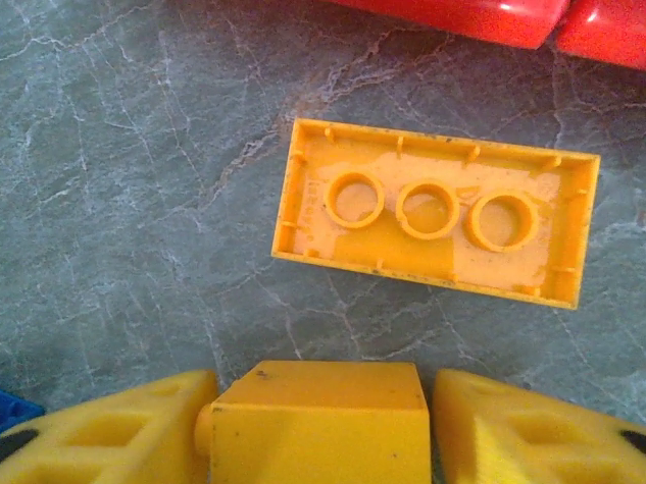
Estimate the true distance between the point at (615, 345) and the point at (220, 280).
A. 18.0 cm
B. 34.1 cm
C. 9.5 cm
C. 9.5 cm
Find the distance between the point at (615, 345) and the camera.
A. 4.3 cm
B. 18.7 cm
C. 8.9 cm
D. 39.1 cm
C. 8.9 cm
For this image, determine the depth of the point at (286, 122).
A. 38.3 cm
B. 73.8 cm
C. 10.3 cm
D. 19.9 cm
C. 10.3 cm
Looking at this photo, what's the depth of the point at (558, 152)?
A. 7.9 cm
B. 4.8 cm
A. 7.9 cm
